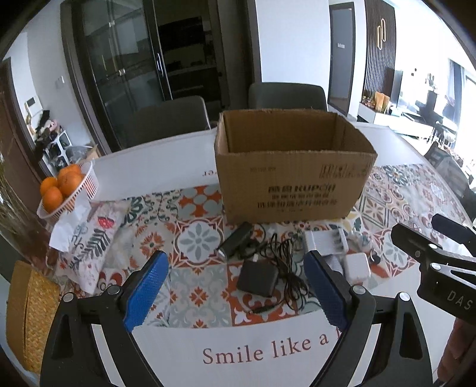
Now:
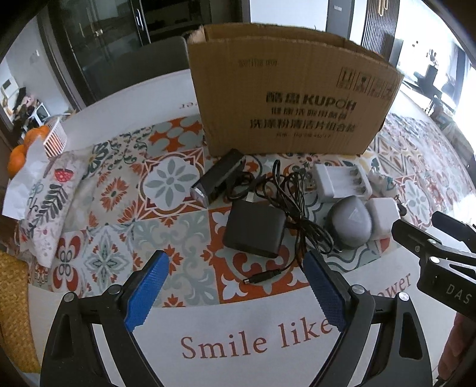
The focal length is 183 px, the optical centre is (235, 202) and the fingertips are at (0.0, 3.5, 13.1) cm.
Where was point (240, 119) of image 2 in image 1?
[250, 202]
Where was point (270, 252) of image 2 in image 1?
[267, 294]
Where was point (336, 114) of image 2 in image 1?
[320, 195]
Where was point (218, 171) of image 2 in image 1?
[234, 238]
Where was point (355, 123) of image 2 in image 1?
[336, 198]
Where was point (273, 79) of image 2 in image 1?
[273, 178]
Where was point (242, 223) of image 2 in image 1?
[249, 274]
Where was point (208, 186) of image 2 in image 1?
[227, 248]
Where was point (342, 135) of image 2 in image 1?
[327, 207]
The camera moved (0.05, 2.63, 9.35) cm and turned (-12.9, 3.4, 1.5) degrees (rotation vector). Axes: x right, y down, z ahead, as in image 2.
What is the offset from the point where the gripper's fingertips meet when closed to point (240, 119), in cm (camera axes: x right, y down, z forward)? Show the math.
Same point in image 1: (250, 202)
Lens distortion: too large to triangulate
Depth ≈ 19.0 cm
Right of the camera ≈ 0.5 cm
Down from the camera ≈ -9.2 cm
From the fingertips = (right, down, depth) - fingertips = (0.5, -9.2, 19.0) - (0.0, 3.5, 13.1) = (0.5, -12.7, 5.9) cm
Between the fingers? no
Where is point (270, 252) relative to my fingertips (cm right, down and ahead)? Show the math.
Same point in image 1: (267, 294)
Lens distortion: too large to triangulate
Depth ≈ 15.3 cm
Right of the camera = (x - centre x) · depth / focal length = (270 - 235) · 15.3 / 183 = 2.9 cm
Down from the camera = (y - centre y) · depth / focal length = (252 - 202) · 15.3 / 183 = 4.2 cm
From the fingertips = (right, down, depth) - fingertips = (2.9, 4.2, 15.3) - (0.0, 3.5, 13.1) = (2.9, 0.7, 2.2) cm
Between the fingers? no
